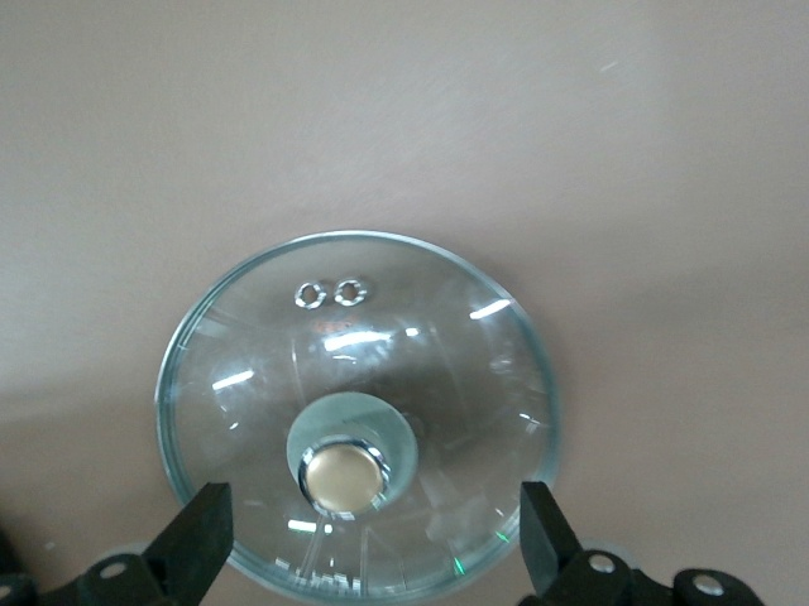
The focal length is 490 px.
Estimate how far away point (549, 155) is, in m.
0.262
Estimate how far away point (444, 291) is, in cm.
27.5
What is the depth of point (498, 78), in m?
0.255
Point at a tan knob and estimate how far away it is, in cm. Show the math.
Location: (344, 477)
Edge pixels: (298, 475), (385, 483)
Size in the image = sqrt((385 - 298)^2 + (483 - 475)^2) = 87 px
Physical size ≈ 4.3 cm
Distance = focal length * physical size / size in the image = 490 * 4.3 / 87 = 24.2 cm
